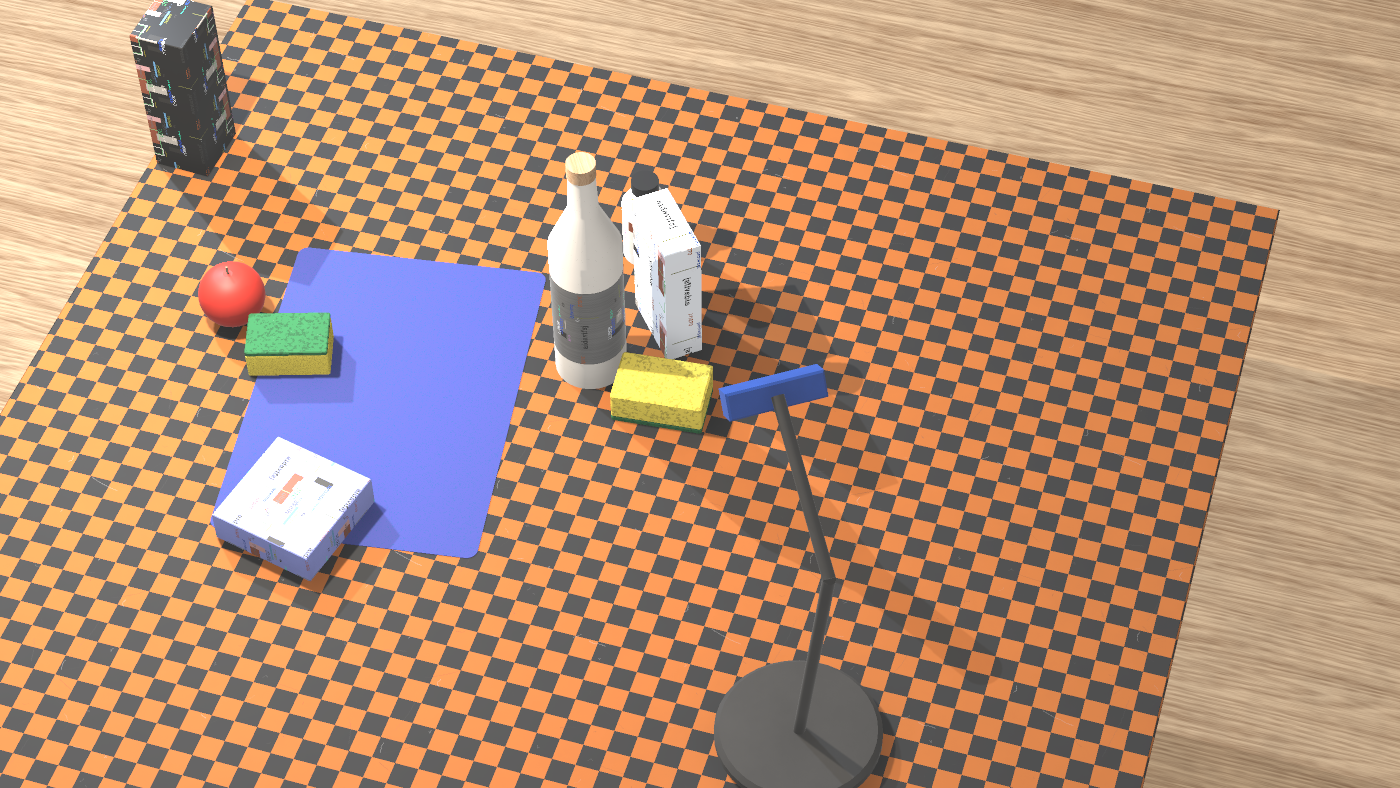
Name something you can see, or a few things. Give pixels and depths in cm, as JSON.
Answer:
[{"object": "box", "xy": [293, 508], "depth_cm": 285.4}]

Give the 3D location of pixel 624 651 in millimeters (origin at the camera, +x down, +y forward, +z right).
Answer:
(252, 2787, -74)

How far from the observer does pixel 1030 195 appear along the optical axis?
10.430 ft

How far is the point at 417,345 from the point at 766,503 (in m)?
0.428

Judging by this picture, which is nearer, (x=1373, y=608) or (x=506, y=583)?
(x=506, y=583)

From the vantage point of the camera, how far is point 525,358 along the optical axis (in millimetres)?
3029

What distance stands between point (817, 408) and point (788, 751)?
0.438 m

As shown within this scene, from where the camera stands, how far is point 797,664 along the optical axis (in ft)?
9.035

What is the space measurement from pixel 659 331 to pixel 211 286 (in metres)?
0.478

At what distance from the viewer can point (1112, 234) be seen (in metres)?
3.140

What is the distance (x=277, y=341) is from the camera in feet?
9.828

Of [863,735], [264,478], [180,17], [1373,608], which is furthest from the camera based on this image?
[1373,608]

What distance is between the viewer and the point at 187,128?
3.153m

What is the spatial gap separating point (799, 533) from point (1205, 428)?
1.466 ft

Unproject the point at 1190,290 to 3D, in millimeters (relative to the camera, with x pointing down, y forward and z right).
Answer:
(-112, 3086, 532)

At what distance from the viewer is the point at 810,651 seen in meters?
2.546

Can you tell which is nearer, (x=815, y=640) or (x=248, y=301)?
(x=815, y=640)

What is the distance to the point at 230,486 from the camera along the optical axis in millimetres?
2920
